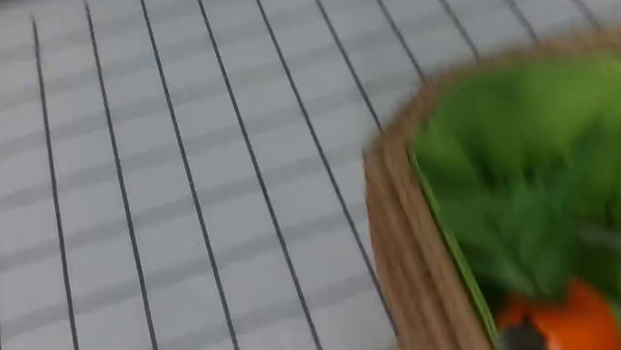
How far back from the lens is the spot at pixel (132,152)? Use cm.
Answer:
Approx. 52.1 centimetres.
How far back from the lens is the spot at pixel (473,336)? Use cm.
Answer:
Approx. 26.6 centimetres.
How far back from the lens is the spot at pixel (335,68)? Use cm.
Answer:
Approx. 53.3 centimetres.
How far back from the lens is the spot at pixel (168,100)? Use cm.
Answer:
Approx. 54.3 centimetres.
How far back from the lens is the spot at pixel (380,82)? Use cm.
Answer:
Approx. 51.9 centimetres.
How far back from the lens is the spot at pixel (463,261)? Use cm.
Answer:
Approx. 29.0 centimetres.
